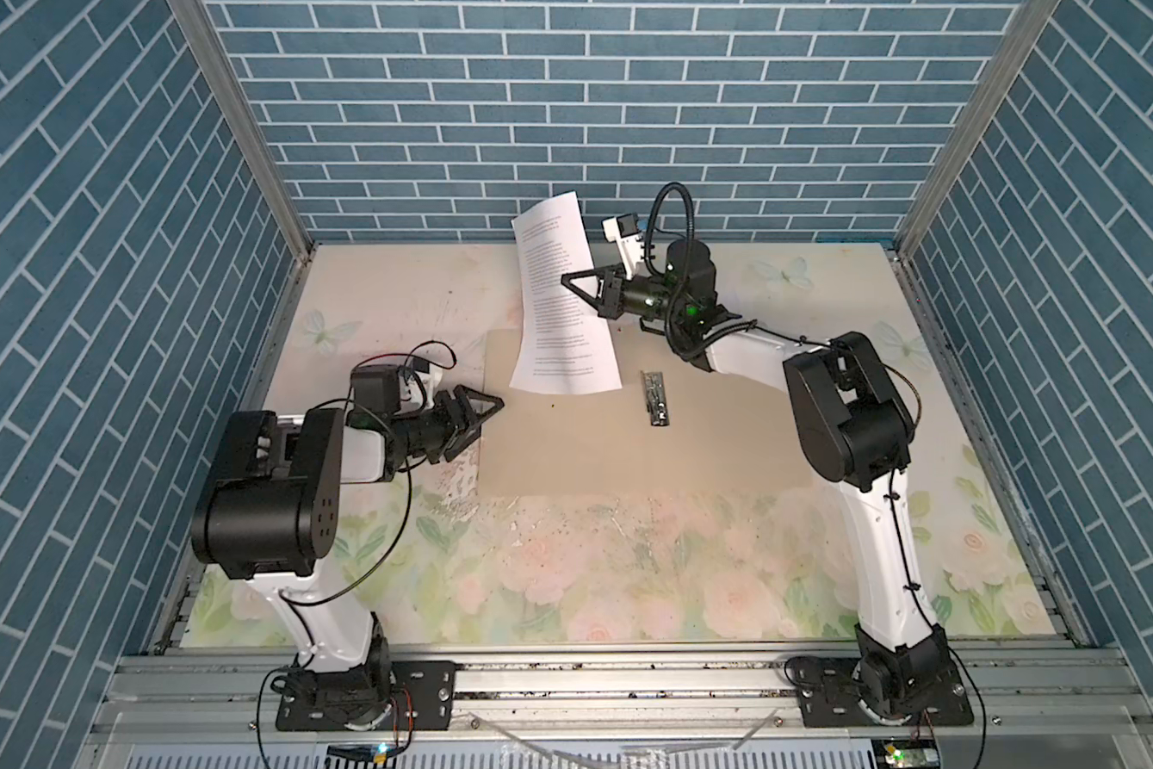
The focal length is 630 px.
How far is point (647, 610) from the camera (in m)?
0.816
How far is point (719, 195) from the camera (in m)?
1.194
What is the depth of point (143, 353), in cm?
82.1
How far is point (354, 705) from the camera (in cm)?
69.2
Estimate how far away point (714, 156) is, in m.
1.121
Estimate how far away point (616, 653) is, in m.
0.788
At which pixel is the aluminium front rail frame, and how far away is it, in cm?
(526, 729), 74.0 cm
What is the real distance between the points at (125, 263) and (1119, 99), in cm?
125.4
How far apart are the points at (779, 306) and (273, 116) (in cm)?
94.3
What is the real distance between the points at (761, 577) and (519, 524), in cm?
33.5
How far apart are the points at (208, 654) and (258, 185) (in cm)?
73.8
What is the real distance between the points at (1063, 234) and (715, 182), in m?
0.526
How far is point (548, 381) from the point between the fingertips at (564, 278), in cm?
17.8
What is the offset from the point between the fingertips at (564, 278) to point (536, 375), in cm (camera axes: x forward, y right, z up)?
9.7, -4.9, -15.5
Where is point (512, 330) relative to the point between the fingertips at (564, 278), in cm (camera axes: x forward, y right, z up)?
16.4, -9.5, -8.5
